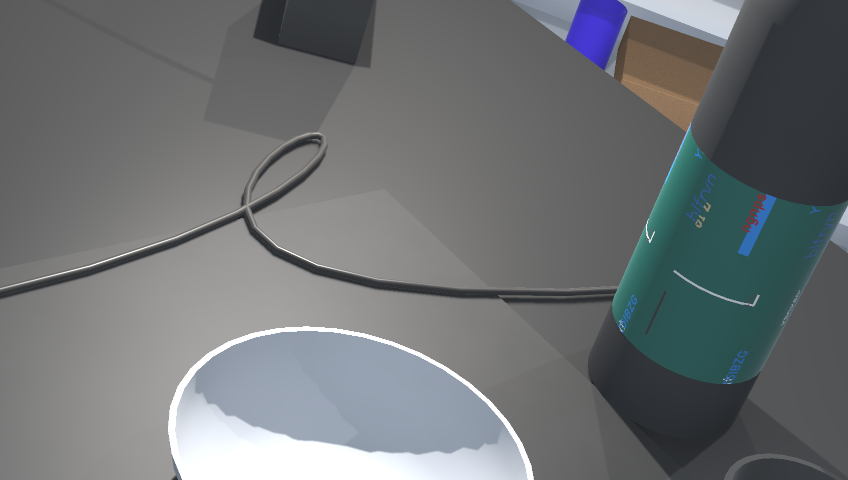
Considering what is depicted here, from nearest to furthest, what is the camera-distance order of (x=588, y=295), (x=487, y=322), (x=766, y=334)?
(x=766, y=334), (x=487, y=322), (x=588, y=295)

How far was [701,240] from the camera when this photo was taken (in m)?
0.757

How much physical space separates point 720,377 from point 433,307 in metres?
0.163

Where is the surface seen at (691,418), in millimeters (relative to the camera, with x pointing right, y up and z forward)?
(142, -95, 808)

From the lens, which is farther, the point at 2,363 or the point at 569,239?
the point at 569,239

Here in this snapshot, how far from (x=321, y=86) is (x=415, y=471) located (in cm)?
37.3

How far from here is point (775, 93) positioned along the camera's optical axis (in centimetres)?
70.9

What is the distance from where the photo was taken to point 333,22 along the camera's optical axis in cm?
104.3

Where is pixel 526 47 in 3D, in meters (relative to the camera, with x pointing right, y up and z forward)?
(0.078, 0.147, 1.164)

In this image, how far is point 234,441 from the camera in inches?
27.62

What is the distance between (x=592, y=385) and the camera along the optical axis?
2.730 ft

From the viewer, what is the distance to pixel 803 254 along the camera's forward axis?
0.755 metres

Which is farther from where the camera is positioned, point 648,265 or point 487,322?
point 487,322

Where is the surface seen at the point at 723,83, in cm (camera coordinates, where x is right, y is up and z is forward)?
(14.4, 7.5, 73.4)

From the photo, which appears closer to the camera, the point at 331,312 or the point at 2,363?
the point at 2,363

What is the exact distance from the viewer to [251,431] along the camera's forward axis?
2.333 feet

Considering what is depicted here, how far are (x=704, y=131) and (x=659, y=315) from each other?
0.101 metres

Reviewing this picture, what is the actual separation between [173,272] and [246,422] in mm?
130

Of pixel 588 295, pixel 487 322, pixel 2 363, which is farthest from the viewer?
pixel 588 295

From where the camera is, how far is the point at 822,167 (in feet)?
2.367

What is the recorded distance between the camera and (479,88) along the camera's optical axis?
108.6 centimetres

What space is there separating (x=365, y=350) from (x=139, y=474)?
12.5cm

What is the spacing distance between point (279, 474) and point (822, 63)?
31.1 cm
